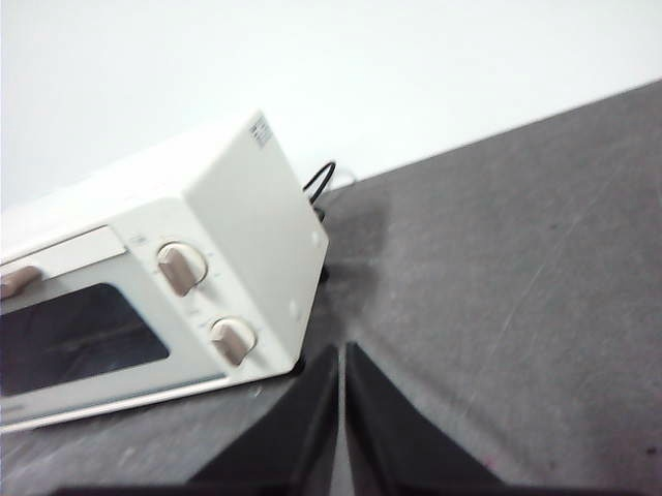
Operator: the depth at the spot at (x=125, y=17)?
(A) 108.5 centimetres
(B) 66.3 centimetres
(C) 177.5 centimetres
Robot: B
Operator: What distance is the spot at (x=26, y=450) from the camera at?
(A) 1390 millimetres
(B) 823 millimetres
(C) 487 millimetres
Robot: C
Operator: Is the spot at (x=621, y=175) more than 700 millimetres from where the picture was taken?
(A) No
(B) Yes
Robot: A
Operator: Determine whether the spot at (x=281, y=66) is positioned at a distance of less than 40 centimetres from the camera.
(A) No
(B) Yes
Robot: A
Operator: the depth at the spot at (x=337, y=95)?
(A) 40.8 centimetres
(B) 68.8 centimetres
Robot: B
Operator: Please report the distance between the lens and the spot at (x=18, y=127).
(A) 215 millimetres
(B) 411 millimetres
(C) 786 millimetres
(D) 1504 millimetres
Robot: C
